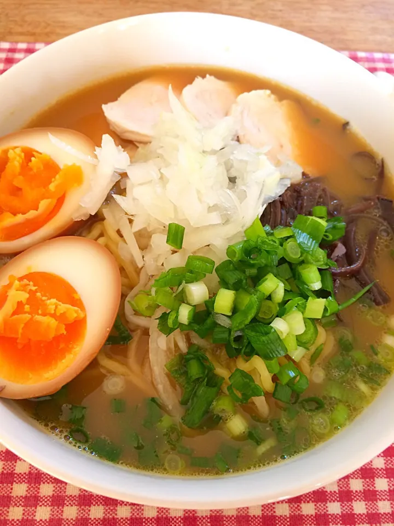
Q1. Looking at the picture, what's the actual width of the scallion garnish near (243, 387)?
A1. 0.4 in

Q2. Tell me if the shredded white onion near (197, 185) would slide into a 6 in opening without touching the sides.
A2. Yes

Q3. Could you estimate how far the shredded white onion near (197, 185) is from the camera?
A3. 9.5 in

